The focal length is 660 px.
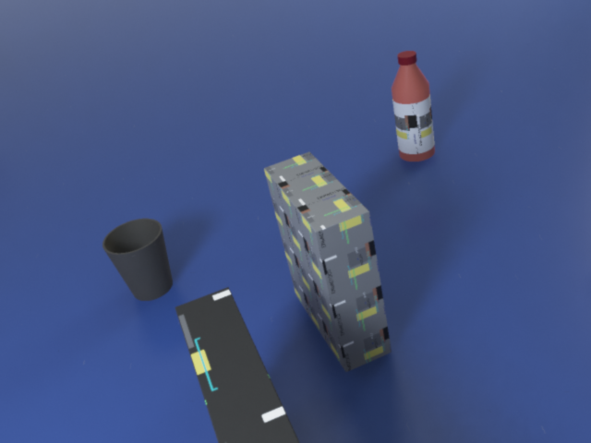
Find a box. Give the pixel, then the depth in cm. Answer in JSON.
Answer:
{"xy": [331, 258], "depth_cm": 67.8}

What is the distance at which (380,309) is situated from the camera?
738 millimetres

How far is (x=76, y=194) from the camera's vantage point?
50.36 inches

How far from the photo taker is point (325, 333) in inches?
31.39

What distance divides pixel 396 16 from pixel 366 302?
4.142 ft

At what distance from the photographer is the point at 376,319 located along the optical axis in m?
0.743

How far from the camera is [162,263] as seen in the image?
36.67 inches

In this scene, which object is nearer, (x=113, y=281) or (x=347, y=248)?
(x=347, y=248)

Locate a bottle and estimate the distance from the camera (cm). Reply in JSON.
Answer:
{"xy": [412, 110], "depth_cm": 107.8}

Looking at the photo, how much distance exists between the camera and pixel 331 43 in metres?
1.708

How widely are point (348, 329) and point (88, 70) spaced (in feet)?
4.836

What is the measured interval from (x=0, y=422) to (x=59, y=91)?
120.8cm

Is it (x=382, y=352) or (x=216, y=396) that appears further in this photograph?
(x=382, y=352)

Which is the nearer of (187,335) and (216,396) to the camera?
(216,396)

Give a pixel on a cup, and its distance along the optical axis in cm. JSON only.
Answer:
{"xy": [143, 262], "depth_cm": 90.6}

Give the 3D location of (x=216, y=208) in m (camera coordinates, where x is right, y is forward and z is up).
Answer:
(-0.136, 1.132, 0.023)

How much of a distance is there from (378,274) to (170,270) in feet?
1.221

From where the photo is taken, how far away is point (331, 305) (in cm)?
71.0

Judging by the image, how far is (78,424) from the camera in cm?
78.0

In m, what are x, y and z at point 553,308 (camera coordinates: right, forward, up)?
(0.307, 0.786, -0.104)
